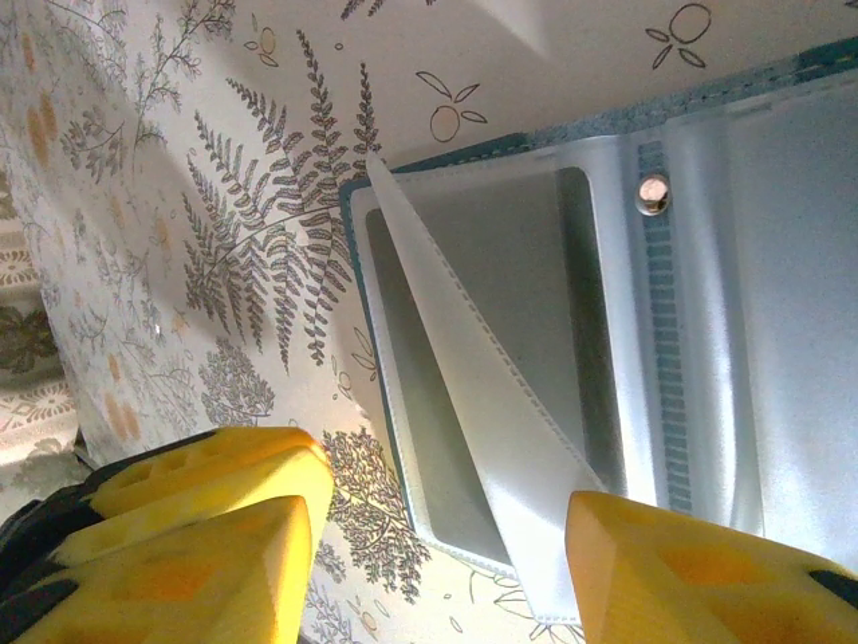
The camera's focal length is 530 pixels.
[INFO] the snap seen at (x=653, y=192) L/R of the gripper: right
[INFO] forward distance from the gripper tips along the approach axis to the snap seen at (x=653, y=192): 13 mm
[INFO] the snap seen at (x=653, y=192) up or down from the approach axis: up
